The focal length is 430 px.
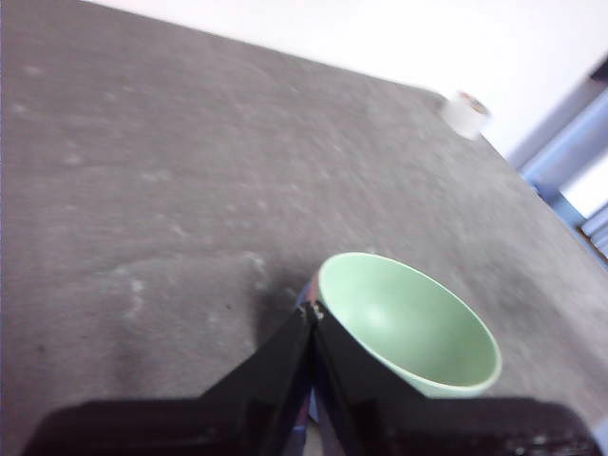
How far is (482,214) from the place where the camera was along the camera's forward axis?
2.606 feet

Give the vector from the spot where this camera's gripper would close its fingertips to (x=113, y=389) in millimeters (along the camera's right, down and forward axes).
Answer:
(-139, 87, 173)

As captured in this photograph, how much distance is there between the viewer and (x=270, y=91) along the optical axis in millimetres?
725

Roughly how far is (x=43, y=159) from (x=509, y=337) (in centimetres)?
58.4

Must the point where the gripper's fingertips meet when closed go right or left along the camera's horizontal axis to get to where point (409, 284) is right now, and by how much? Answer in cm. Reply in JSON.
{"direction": "right", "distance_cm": 9.3}

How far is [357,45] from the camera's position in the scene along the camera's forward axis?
943 mm

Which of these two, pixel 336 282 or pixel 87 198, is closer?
pixel 336 282

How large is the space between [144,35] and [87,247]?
42.1 cm

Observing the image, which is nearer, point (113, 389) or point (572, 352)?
point (113, 389)

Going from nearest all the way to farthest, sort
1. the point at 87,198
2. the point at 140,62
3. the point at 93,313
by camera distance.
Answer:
the point at 93,313
the point at 87,198
the point at 140,62

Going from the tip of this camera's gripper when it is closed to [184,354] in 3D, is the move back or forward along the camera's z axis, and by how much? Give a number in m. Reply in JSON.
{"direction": "forward", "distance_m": 0.215}

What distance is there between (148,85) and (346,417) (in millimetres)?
586

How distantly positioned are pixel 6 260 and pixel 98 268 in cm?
6.4

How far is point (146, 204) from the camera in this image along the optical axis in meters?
0.434

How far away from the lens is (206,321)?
376mm

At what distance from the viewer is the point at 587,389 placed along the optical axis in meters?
0.584

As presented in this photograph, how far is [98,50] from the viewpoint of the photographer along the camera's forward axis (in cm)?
57.2

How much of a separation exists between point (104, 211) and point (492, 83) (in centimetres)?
116.2

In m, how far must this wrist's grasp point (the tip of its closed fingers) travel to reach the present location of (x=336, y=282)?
0.246

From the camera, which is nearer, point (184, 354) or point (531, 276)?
point (184, 354)

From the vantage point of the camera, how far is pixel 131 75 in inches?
22.39

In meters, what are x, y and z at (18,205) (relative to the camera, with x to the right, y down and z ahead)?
(-0.248, -0.019, 0.367)

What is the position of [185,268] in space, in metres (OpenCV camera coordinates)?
(-0.118, 0.037, 0.405)

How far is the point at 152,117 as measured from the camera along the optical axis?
53.2 cm

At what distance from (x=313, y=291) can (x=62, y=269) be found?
203mm

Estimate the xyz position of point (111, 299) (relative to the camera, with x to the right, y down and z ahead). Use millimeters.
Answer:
(-161, 57, 349)

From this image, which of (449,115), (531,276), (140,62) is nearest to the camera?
(140,62)
